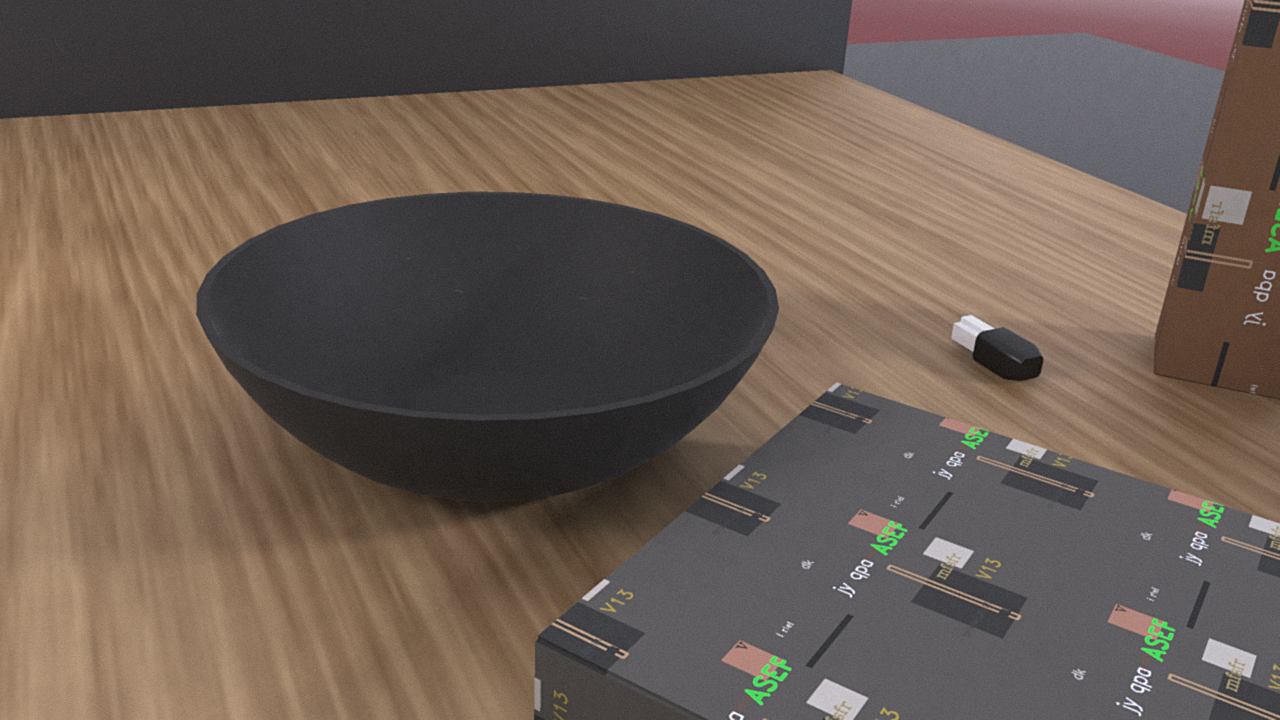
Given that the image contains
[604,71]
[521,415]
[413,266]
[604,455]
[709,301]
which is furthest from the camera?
[604,71]

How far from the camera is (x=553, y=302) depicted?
44.0 cm

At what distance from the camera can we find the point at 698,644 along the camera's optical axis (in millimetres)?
263

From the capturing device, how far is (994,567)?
0.295 meters

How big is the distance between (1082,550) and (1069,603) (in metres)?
0.025

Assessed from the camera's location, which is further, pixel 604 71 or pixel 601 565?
pixel 604 71

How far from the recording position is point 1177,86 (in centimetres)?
499.4

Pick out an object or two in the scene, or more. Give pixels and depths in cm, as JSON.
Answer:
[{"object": "plug", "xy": [999, 349], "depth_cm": 44.5}]

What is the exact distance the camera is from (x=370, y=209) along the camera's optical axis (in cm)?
42.7

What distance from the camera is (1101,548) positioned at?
0.305m

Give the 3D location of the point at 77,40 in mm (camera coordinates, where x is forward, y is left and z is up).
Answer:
(688, 326, 185)

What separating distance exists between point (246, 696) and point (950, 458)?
0.654 ft

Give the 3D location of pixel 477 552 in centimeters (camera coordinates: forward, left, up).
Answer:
(33.3, 4.6, -5.4)

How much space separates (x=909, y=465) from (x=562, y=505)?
0.336 feet

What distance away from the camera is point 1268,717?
0.825 ft

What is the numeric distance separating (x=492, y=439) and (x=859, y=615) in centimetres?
9.8

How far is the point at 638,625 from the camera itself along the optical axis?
0.880 feet
